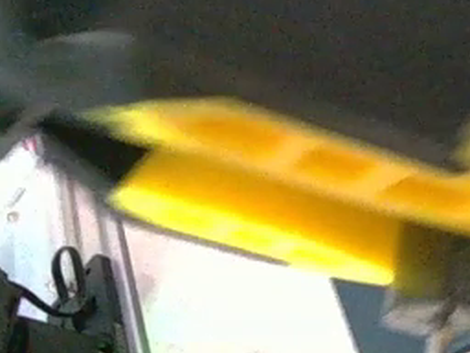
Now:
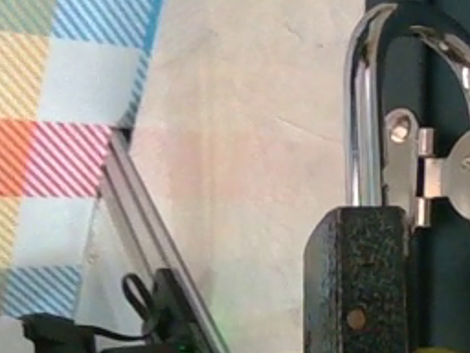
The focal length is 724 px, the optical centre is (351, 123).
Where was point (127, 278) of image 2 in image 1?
[64, 250]
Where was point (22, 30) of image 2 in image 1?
out of view
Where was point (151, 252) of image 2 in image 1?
[91, 235]
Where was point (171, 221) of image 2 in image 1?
hidden
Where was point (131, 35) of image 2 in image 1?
hidden
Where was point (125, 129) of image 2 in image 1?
hidden
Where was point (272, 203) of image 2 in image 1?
hidden
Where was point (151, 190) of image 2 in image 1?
hidden
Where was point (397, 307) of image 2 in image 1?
moved
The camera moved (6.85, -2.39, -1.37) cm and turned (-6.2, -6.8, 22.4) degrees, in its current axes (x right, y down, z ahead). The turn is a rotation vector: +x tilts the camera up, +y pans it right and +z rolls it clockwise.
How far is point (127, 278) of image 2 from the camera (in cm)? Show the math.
Match in image 1: (64, 250)
Lens distortion: small
With the camera's turn undone = (64, 250) rotated by (6.2, 6.8, -22.4) degrees = (213, 247)
Parallax in x = 213 − 127 = 86 px
Pixels from centre = 213 − 351 = -138 px
Depth = (focal length × move right − pixels from centre × move ahead) ÷ parallax = (724 × 6.85 − (-138) × (-1.37)) ÷ 86 = (4959.4 − 189.06) ÷ 86 = 4770.34 ÷ 86 = 55.5 cm
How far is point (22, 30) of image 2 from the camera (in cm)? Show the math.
Match in image 1: out of view, so can't triangulate
Depth by eye ≈ 65.6 cm
